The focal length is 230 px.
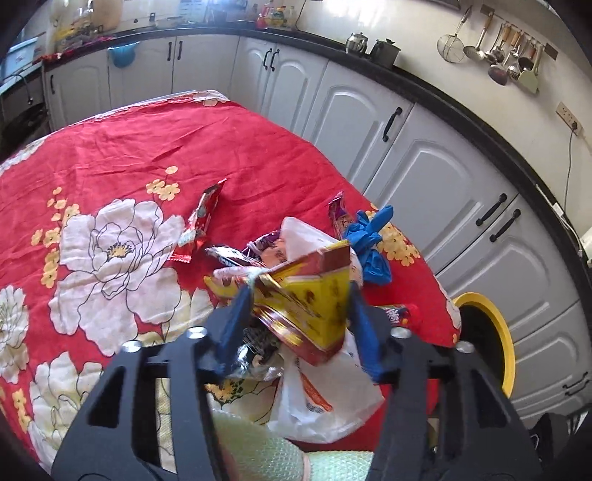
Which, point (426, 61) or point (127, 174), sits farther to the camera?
point (426, 61)

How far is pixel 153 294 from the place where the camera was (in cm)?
15.9

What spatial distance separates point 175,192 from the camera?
0.23 meters

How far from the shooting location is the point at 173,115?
0.34 meters

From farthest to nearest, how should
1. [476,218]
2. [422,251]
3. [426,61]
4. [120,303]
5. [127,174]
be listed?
1. [426,61]
2. [422,251]
3. [476,218]
4. [127,174]
5. [120,303]

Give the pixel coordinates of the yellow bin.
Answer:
(496, 333)

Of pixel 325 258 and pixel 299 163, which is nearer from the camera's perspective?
pixel 325 258

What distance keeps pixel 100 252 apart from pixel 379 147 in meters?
0.76

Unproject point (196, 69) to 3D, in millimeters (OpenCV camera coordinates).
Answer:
(-616, -1028, 1030)

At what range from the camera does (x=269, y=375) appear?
0.431 feet

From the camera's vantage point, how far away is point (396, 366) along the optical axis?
0.06m

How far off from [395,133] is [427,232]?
1.073ft

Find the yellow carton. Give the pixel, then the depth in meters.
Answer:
(315, 296), 0.096 meters

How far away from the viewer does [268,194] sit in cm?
27.0

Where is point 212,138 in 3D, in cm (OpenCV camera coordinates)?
(-12.9, -15.1, 31.4)

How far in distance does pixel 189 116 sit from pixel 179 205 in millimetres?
235

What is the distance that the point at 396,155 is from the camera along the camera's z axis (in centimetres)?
63.8

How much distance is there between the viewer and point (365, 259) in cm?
21.8

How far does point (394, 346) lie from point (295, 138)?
1.154 ft
